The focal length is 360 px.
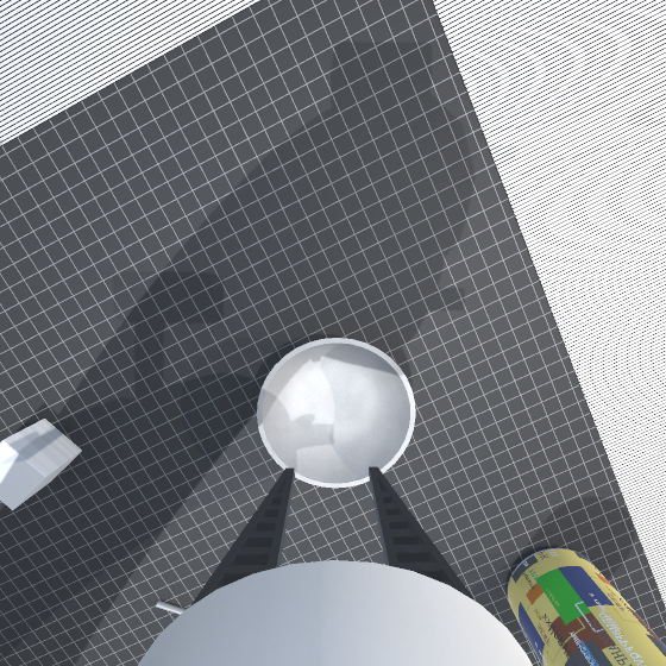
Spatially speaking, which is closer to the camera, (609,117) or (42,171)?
(42,171)

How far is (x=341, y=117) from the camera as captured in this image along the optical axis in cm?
20.8

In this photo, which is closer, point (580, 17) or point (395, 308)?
point (395, 308)

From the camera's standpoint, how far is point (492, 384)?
0.237m

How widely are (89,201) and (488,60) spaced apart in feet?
3.324

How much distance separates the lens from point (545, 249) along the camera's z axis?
94.4 cm

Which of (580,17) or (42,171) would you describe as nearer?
(42,171)

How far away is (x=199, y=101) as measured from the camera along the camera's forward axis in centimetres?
20.6

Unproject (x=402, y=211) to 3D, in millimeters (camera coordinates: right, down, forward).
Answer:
(42, -74, 217)

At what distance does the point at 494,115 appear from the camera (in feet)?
2.910

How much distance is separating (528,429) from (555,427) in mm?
18

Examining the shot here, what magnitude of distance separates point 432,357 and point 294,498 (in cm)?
13.6

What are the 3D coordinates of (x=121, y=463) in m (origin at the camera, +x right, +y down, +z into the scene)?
(-0.143, 0.088, 0.244)

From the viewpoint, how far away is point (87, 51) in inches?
33.64

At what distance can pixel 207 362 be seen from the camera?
0.232 m

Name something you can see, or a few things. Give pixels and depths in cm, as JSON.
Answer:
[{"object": "block", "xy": [32, 460], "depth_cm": 21.1}, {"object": "bowl", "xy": [335, 412], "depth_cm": 23.5}]

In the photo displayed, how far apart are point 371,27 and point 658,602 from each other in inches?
17.15

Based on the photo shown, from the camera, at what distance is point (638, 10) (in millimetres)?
850
